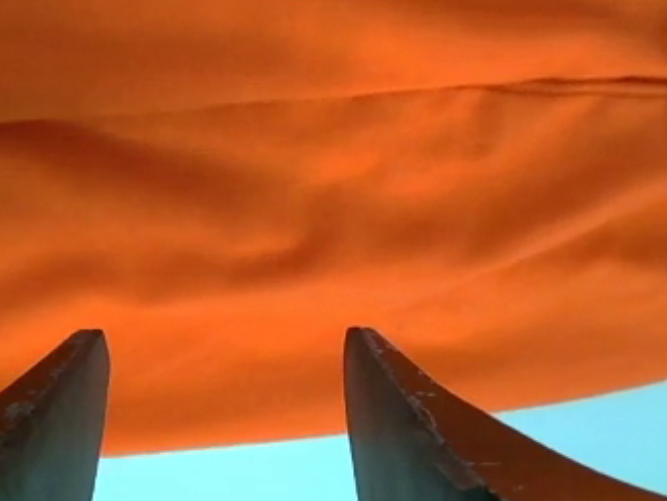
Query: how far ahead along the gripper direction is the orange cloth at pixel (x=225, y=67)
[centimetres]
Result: 4.7
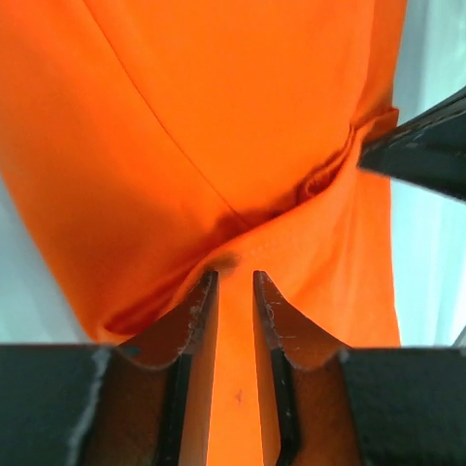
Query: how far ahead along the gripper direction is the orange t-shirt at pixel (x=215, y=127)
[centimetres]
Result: 5.0
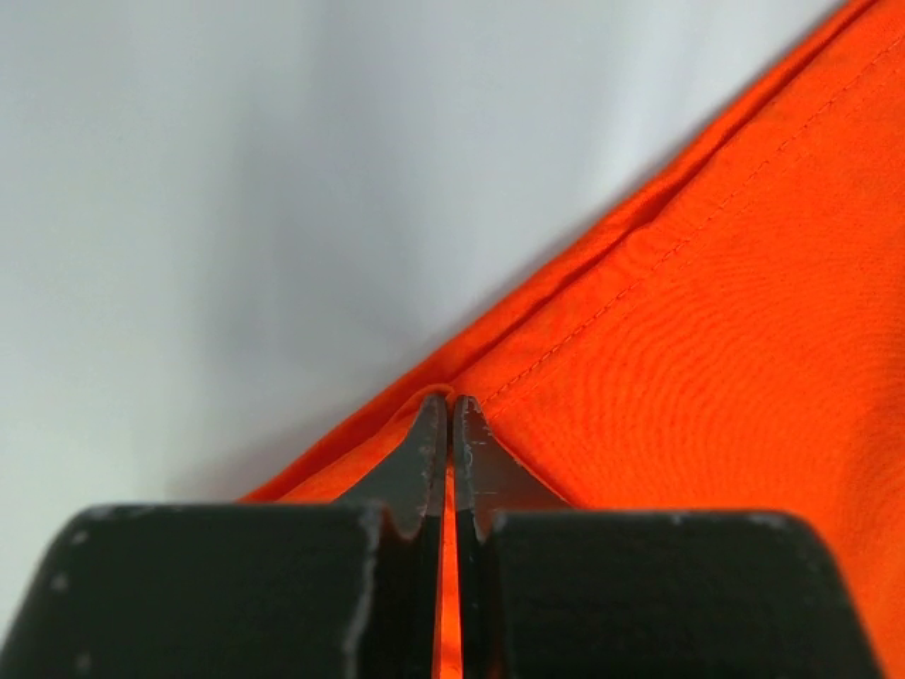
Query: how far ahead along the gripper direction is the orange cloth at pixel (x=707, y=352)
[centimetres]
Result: 1.3
